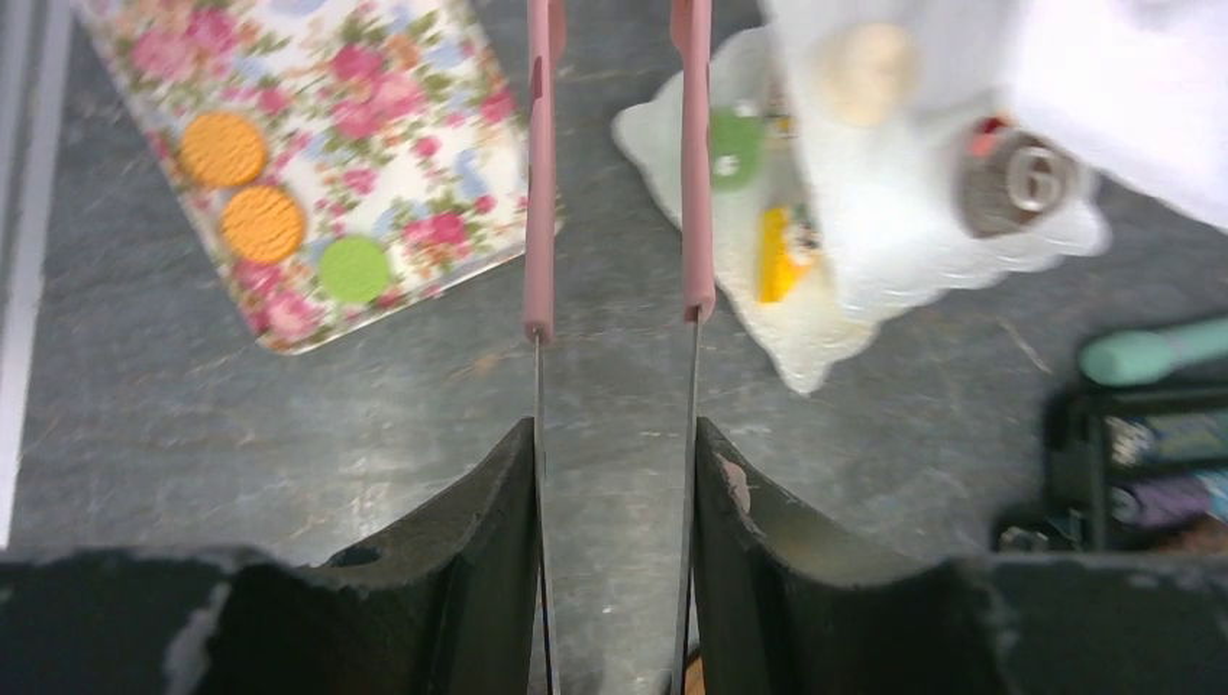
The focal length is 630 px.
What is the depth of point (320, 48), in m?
0.410
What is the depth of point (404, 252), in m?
0.421
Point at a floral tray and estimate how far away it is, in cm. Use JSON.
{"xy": [364, 80], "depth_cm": 41.6}
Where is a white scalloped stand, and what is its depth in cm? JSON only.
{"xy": [804, 329], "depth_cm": 48.1}
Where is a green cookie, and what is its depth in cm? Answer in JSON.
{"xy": [734, 145], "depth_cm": 42.8}
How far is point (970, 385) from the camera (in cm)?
53.1
